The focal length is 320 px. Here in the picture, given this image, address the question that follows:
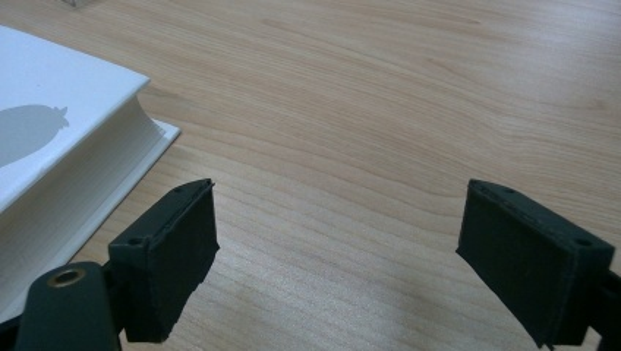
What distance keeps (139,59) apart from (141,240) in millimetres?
179

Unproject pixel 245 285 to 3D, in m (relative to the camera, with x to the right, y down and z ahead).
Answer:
(-0.024, 0.042, 0.121)

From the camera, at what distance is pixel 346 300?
0.386ft

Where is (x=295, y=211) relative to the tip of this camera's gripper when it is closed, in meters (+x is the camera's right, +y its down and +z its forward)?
(-0.015, 0.009, 0.026)

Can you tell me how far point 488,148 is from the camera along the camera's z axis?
159 millimetres

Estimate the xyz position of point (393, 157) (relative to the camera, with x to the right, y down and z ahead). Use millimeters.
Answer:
(41, -9, 156)

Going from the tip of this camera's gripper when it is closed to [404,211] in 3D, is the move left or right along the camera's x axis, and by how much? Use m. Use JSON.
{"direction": "right", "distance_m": 0.033}

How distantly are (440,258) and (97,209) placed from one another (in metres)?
0.144

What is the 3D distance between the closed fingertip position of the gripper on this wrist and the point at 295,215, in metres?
0.031

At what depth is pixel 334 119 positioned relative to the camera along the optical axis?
0.170 metres

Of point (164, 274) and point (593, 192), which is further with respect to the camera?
point (593, 192)

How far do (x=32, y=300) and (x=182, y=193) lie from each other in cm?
3.7

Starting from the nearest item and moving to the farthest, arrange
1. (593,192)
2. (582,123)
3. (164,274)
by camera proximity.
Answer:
1. (164,274)
2. (593,192)
3. (582,123)

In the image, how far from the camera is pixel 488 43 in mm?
210

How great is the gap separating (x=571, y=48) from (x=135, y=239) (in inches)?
10.56

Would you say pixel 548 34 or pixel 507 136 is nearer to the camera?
pixel 507 136

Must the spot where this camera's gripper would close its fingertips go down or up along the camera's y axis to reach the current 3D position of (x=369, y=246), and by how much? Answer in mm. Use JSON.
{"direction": "down", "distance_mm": 22}

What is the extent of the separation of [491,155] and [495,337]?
0.084 meters

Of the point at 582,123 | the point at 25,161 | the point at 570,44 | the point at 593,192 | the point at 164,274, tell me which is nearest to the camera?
the point at 164,274

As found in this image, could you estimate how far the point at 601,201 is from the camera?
0.465 feet

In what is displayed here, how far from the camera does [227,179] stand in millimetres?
149

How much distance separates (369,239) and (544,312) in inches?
2.74

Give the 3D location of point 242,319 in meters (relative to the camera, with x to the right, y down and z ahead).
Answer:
(-0.024, 0.052, 0.114)

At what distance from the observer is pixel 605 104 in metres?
0.177

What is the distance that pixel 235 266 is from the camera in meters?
0.125

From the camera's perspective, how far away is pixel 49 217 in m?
0.117

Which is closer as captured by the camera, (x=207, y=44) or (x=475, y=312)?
(x=475, y=312)
